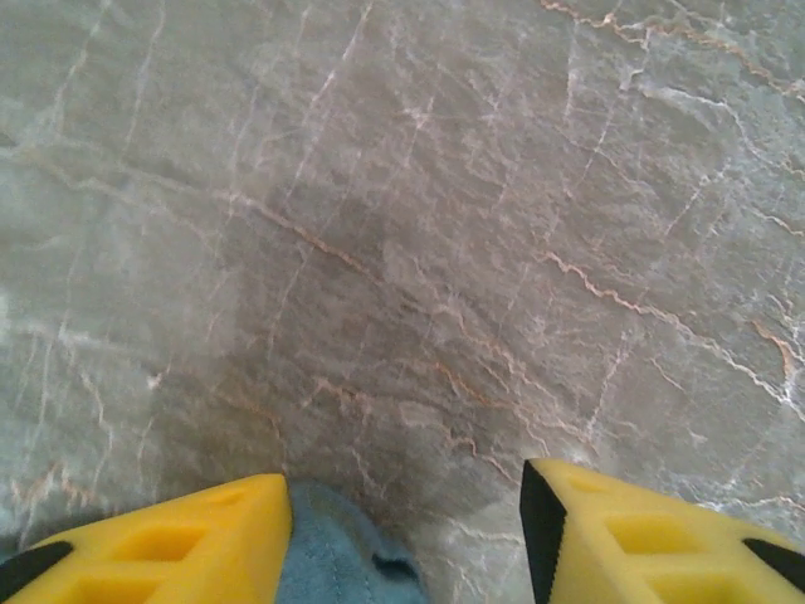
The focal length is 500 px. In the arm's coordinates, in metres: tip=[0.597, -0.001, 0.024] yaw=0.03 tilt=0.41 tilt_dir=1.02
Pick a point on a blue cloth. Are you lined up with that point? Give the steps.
Blue cloth: at (342, 560)
Going straight down, the gripper lands at: (396, 473)
Error right in the image ≈ -0.011 m
Error up in the image ≈ -0.015 m
Image right, in the arm's axes = (cos(yaw), sin(yaw)) = (cos(0.03), sin(0.03)) = (1.000, 0.030)
Image up, in the arm's axes = (-sin(yaw), cos(yaw)) = (-0.030, 1.000)
Move = error right × image right + error up × image up = -0.011 × (1.000, 0.030) + (-0.015) × (-0.030, 1.000) = (-0.011, -0.015) m
Goal = tip + move = (0.597, -0.001) + (-0.011, -0.015) = (0.586, -0.016) m
Length of the move = √((-0.011)² + (-0.015)²) = 0.019 m
Lined up (within 0.02 m)? 0.019 < 0.02, so yes
